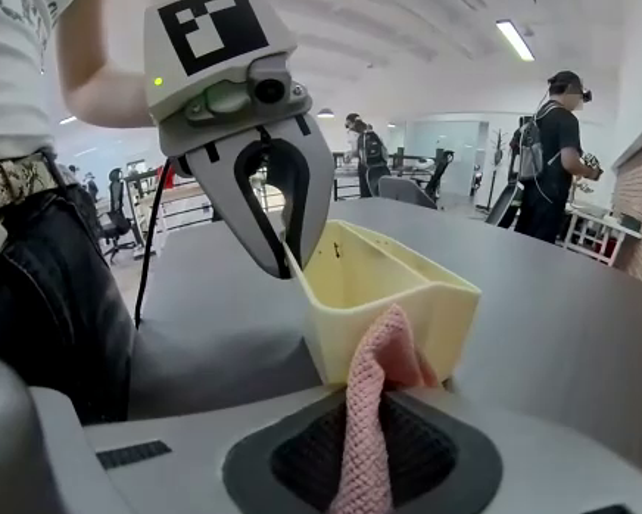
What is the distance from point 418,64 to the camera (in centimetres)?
395.4

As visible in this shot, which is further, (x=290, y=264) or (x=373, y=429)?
(x=290, y=264)

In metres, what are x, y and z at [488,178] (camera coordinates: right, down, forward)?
(3.680, -1.853, 3.938)

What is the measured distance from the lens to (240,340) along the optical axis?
0.707ft

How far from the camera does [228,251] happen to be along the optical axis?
0.452 m

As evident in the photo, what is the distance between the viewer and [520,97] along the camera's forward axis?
2830 millimetres

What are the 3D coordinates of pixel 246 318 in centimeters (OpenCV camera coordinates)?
(-8.6, 6.9, 24.8)

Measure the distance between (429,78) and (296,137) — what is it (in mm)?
6172

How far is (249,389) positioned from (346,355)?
108 millimetres

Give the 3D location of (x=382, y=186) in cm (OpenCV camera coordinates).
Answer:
(38.7, -47.0, 137.3)

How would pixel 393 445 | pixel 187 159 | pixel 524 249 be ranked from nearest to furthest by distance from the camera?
pixel 393 445
pixel 187 159
pixel 524 249

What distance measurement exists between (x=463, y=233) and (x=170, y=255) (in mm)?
689

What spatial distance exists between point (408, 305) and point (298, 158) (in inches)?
4.70

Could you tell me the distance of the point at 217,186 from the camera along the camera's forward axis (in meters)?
0.133

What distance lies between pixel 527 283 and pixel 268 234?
1.208 ft

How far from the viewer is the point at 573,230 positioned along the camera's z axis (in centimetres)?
97.3

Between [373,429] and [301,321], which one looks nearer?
[373,429]

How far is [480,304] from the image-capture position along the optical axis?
0.731 feet

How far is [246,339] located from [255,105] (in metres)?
0.200

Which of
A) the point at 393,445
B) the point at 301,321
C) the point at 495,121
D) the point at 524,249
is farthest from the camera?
the point at 495,121

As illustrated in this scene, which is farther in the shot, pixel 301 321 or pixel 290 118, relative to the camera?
pixel 301 321

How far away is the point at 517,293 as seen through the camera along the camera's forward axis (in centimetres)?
22.8

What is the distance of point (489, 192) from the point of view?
3.987m
